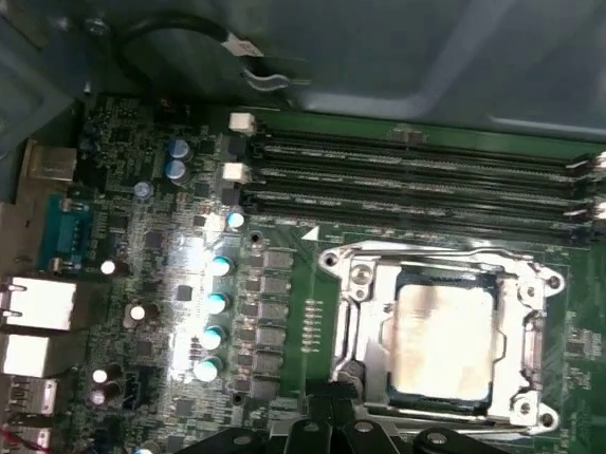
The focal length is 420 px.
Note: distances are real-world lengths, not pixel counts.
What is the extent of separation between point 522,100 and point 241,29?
108mm

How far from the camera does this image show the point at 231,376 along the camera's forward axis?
0.563ft

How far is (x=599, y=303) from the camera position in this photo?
6.89 inches

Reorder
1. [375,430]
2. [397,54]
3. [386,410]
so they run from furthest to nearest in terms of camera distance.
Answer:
[386,410] > [397,54] > [375,430]

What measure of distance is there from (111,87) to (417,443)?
0.177 m

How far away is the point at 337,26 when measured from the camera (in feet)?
0.431

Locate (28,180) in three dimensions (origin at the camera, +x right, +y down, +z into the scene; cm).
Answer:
(-10.3, -1.8, 15.6)

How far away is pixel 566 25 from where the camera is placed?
115 millimetres

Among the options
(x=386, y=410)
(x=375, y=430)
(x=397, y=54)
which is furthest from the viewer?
(x=386, y=410)

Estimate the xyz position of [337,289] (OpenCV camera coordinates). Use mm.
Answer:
(15, 26, 175)

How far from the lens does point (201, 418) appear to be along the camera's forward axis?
0.169 m

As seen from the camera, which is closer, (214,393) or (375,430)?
(375,430)

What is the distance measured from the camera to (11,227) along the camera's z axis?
0.150 m

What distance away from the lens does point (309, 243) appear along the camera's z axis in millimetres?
178

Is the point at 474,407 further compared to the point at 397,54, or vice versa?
the point at 474,407

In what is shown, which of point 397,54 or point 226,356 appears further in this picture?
point 226,356

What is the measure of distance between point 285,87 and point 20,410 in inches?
6.34

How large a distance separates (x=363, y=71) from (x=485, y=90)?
0.046 m

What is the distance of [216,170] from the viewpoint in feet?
0.598

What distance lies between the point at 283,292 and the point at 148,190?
7.3cm

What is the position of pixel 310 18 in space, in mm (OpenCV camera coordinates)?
(2, -64, 129)

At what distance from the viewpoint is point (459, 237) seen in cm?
17.7
